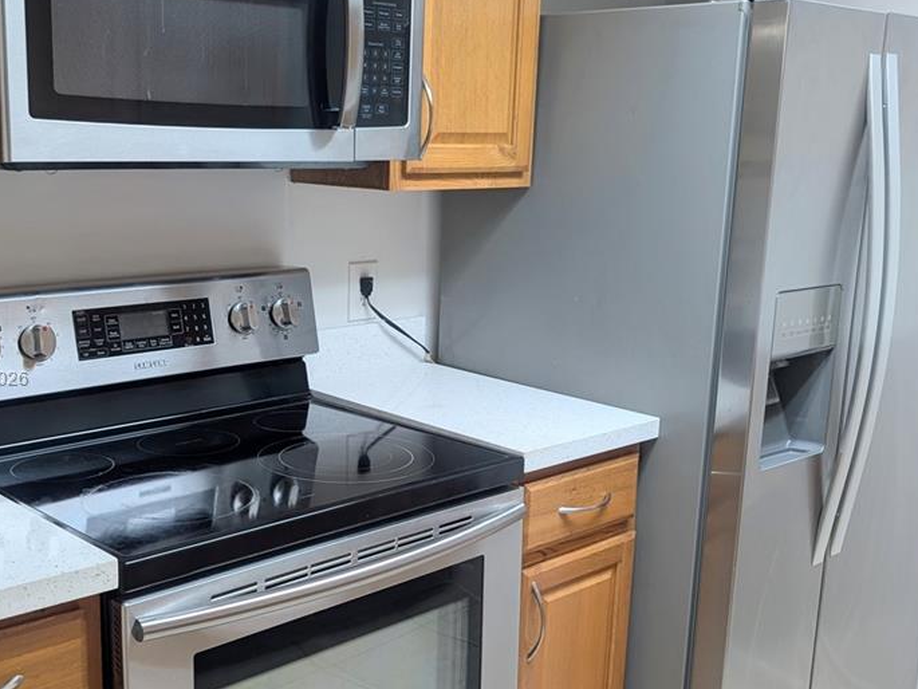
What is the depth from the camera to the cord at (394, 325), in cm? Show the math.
Opposite edges: (360, 275), (428, 361)
Physical size across the line of sight ≈ 24.5 cm
Apparent size = sqrt((428 - 360)^2 + (361 - 275)^2) = 110 px
Focal length ≈ 1120 px
Distance = focal length * physical size / apparent size = 1120 * 24.5 / 110 = 249.5 cm
